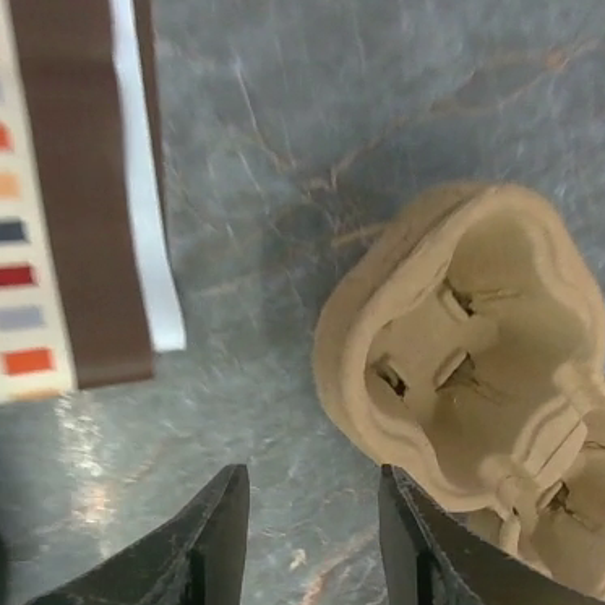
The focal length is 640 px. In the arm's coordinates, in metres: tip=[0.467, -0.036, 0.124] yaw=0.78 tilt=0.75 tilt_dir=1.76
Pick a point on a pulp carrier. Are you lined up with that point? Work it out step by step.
Pulp carrier: pixel (493, 380)
Going straight down, the gripper lands at: (183, 381)
Error right in the image ≈ 0.115 m
Error up in the image ≈ -0.004 m
Image right, in the arm's axes = (cos(yaw), sin(yaw)) = (cos(0.78), sin(0.78)) = (0.711, 0.703)
Image up, in the arm's axes = (-sin(yaw), cos(yaw)) = (-0.703, 0.711)
Move = error right × image right + error up × image up = 0.115 × (0.711, 0.703) + (-0.004) × (-0.703, 0.711) = (0.085, 0.078) m
Target = tip + move = (0.467, -0.036) + (0.085, 0.078) = (0.552, 0.042) m
Length of the move = √(0.085² + 0.078²) = 0.115 m
Lined up (within 0.02 m)? 0.115 ≥ 0.02, so no
